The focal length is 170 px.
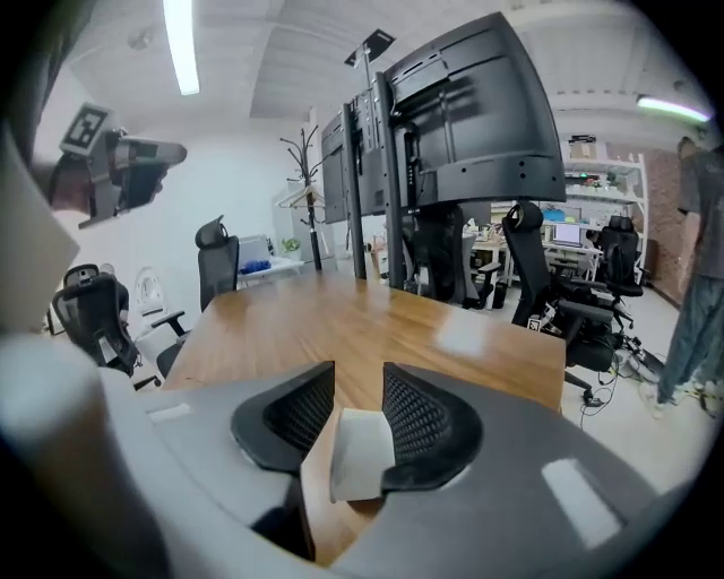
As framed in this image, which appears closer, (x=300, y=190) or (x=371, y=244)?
(x=300, y=190)

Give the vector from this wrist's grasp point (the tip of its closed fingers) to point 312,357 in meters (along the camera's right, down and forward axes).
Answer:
(-0.068, 0.062, 0.137)

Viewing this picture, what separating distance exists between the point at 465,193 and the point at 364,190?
42.9 centimetres

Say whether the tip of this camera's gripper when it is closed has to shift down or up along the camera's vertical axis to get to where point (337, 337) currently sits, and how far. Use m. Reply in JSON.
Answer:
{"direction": "down", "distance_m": 0.044}

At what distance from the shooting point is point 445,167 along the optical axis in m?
0.39

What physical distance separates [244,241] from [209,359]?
42.27 inches

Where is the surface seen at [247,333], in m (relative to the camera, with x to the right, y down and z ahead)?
(-0.251, 0.110, 0.325)

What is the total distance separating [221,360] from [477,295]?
45.33 inches

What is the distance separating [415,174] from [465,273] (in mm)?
630

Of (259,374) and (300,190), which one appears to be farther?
(300,190)

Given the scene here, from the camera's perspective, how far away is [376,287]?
546mm

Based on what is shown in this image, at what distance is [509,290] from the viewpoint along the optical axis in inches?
79.75

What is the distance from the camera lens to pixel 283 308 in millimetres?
451

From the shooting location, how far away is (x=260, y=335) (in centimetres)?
31.3

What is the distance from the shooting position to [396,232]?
49.0 cm

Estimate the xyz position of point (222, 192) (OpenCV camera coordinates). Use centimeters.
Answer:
(-160.3, -104.2, 149.6)

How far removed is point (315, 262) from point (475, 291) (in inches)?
41.64

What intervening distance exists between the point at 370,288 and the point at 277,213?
171.0cm

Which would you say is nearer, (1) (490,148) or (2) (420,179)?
(1) (490,148)

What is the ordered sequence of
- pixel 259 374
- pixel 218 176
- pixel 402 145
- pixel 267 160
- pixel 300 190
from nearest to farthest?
pixel 259 374 < pixel 402 145 < pixel 300 190 < pixel 218 176 < pixel 267 160

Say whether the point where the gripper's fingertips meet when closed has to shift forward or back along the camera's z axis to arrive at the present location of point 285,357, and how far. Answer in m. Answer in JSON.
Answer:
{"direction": "forward", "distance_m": 0.139}

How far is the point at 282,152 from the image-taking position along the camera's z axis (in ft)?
5.87

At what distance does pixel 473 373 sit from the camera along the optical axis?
0.572 feet

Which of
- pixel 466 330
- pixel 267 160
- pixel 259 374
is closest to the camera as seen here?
pixel 259 374

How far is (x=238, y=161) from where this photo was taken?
59.98 inches

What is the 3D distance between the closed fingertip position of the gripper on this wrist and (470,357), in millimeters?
191

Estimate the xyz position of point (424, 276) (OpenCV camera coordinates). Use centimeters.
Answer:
(38.7, -4.0, 100.0)
